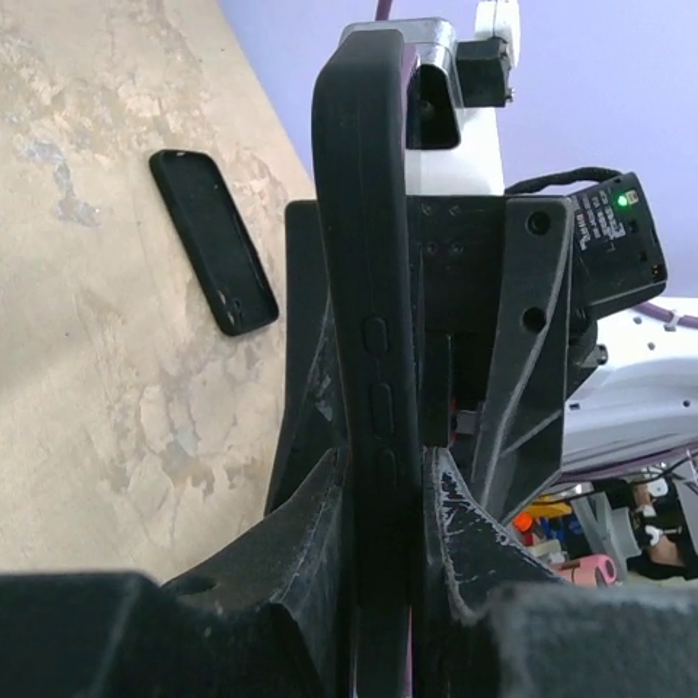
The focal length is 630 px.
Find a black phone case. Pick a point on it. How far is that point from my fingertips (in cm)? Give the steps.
Where the fingertips would meet: at (392, 461), depth ≈ 14.8 cm
Black phone case: at (221, 250), depth ≈ 50.2 cm
Ahead = object depth − fingertip depth = 50.2 − 14.8 = 35.4 cm
Right of the fingertips ≈ -15.6 cm
Down from the fingertips ≈ -10.9 cm
Distance = √(ahead² + right² + down²) = √(35.4² + (-15.6)² + (-10.9)²) = 40.2 cm
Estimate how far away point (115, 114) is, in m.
0.45
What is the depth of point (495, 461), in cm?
18.3
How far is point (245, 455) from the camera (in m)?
0.46
